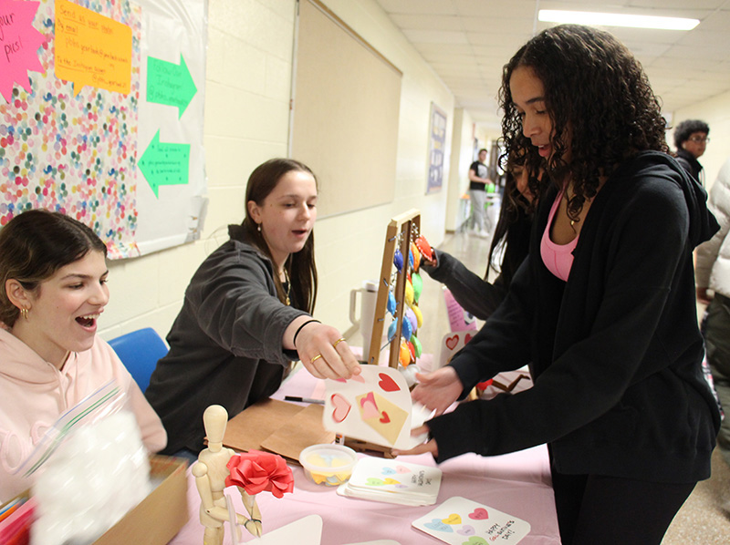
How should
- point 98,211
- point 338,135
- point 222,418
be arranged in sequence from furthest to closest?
point 338,135 → point 98,211 → point 222,418

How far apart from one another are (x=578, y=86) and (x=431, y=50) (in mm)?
6032

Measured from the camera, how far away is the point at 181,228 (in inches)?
88.1

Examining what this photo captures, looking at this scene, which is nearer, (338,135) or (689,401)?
(689,401)

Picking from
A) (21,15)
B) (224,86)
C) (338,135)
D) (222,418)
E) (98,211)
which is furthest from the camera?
(338,135)

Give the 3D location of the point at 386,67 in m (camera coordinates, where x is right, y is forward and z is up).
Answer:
(0.19, 5.16, 1.80)

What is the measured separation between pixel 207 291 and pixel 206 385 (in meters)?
0.29

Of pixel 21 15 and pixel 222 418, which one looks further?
pixel 21 15

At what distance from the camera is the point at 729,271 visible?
288 centimetres

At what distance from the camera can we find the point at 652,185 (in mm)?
1021

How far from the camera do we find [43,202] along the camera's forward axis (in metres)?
1.54

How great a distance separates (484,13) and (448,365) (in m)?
4.34

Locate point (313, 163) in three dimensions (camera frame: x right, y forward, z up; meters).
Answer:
(-0.31, 3.54, 0.66)

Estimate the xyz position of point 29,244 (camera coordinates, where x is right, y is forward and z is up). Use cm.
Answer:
(-67, 118, 6)

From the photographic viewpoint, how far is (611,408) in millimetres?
1106

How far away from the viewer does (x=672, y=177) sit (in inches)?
41.0

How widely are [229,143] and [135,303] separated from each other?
2.88ft

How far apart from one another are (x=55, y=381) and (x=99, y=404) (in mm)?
483

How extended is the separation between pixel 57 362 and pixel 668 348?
1.22 m

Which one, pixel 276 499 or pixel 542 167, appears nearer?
pixel 276 499

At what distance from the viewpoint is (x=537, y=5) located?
14.9 feet

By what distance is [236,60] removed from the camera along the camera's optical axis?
8.31 feet

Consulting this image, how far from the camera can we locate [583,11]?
4.80 meters
